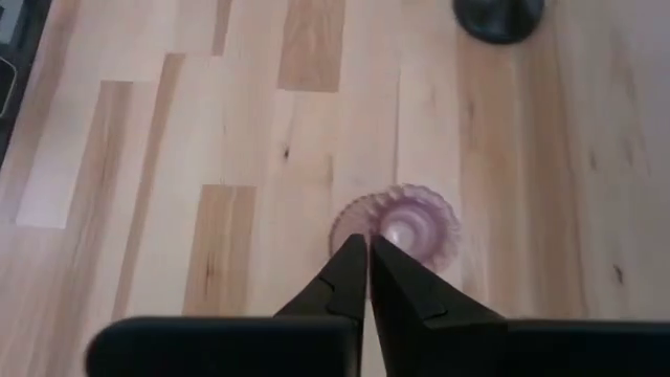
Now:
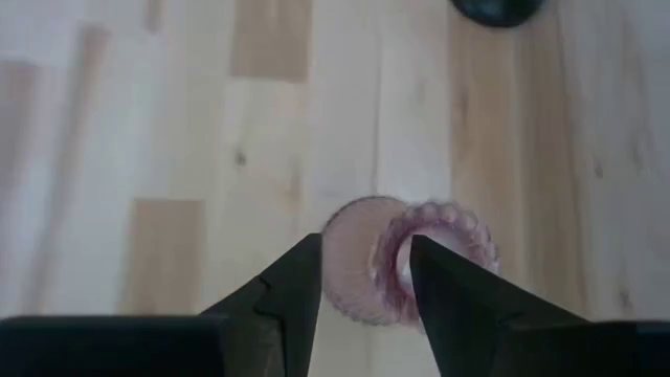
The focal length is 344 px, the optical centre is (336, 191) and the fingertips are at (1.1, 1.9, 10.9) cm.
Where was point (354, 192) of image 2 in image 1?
[377, 180]
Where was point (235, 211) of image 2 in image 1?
[280, 195]
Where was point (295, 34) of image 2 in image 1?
[330, 53]
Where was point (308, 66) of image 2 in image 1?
[340, 79]
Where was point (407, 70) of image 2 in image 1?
[422, 81]
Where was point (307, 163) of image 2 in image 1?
[338, 157]
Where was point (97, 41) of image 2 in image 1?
[177, 63]
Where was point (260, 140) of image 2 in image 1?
[301, 139]
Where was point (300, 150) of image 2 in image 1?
[334, 146]
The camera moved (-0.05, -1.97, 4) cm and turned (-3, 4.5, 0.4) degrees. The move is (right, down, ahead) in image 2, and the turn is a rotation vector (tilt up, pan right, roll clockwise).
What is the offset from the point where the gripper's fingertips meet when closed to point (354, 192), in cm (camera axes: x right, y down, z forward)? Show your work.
In image 1: (377, 180)
Lens distortion: small
Corrected for the turn = (377, 180) rotated by (3, -4.5, -0.4) degrees = (350, 162)
Shift in y = 162 - 192 = -30 px
Pixels from centre = 162 - 191 = -29 px
Depth = (focal length · move down - pixels from centre · move ahead) / shift = (344 · (-1.97) - (-29) · 4) / (-30) = (-677.68 - (-116)) / (-30) = -561.68 / (-30) = 18.7 cm
Right of the camera = (x - centre x) · depth / focal length = (354 - 336) · 18.7 / 344 = 1.0 cm
Down from the camera = (y - centre y) · depth / focal length = (192 - 191) · 18.7 / 344 = 0.1 cm
Offset = (right, down, depth) - fingertips = (1.0, 0.1, 18.7) - (1.1, 1.9, 10.9) = (-0.1, -1.8, 7.8) cm
Between the fingers? no
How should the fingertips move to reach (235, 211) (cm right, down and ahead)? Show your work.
In image 1: (280, 195)
Lens distortion: small
Corrected for the turn = (280, 195) rotated by (3, -4.5, -0.4) degrees = (252, 177)
Shift in y = 177 - 211 = -34 px
Pixels from centre = 177 - 191 = -14 px
Depth = (focal length · move down - pixels from centre · move ahead) / shift = (344 · (-1.97) - (-14) · 4) / (-34) = (-677.68 - (-56)) / (-34) = -621.68 / (-34) = 18.3 cm
Right of the camera = (x - centre x) · depth / focal length = (235 - 336) · 18.3 / 344 = -5.4 cm
Down from the camera = (y - centre y) · depth / focal length = (211 - 191) · 18.3 / 344 = 1.1 cm
Offset = (right, down, depth) - fingertips = (-5.4, 1.1, 18.3) - (1.1, 1.9, 10.9) = (-6.5, -0.8, 7.4) cm
Between the fingers? no
